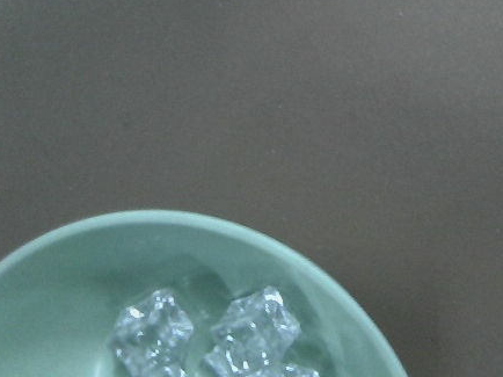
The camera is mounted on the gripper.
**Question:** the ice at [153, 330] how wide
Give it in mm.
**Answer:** Something like 26 mm.

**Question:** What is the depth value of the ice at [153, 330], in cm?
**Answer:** About 17.7 cm.

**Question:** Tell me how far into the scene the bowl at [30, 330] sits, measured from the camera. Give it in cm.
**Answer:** The depth is 15.5 cm.

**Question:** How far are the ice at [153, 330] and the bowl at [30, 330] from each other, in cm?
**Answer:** About 3.7 cm.

